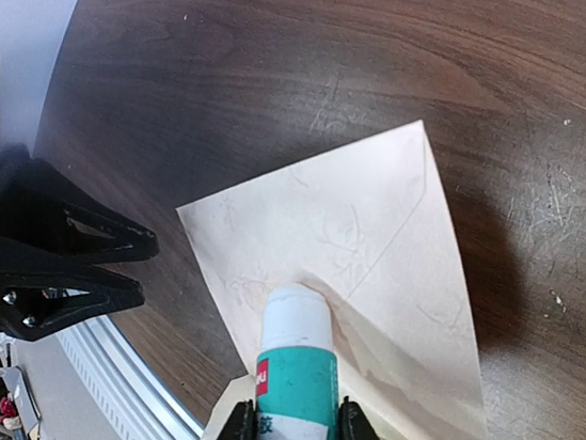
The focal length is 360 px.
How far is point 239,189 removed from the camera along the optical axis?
0.439 ft

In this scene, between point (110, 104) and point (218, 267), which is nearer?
point (218, 267)

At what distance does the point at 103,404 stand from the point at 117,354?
0.296 feet

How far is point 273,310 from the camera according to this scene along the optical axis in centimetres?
10.2

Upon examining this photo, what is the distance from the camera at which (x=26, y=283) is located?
0.389ft

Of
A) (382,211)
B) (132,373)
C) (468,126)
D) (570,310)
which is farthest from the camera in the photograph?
(132,373)

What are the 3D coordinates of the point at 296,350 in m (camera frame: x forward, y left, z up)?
(0.089, -0.001, -0.034)

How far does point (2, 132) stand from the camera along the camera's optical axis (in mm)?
476

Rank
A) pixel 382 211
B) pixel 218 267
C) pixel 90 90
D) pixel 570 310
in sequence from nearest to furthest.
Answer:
pixel 382 211
pixel 570 310
pixel 218 267
pixel 90 90

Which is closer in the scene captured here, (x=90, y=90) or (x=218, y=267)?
(x=218, y=267)

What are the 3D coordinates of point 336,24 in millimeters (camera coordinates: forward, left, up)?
(184, -25, 111)

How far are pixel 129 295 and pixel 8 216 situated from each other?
0.07 metres

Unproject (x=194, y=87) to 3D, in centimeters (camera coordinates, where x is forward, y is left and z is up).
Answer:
(24.9, 7.2, 9.8)

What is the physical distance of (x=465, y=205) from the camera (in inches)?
5.79

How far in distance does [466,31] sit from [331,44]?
0.07 metres

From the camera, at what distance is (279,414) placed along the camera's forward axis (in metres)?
0.08

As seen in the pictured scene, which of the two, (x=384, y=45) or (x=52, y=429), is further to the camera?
(x=52, y=429)

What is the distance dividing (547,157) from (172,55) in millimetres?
274

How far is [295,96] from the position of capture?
0.652 feet

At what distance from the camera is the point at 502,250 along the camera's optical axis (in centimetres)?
13.7

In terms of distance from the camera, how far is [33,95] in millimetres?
487

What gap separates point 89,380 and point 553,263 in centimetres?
45.1

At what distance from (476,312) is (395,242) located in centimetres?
8.7
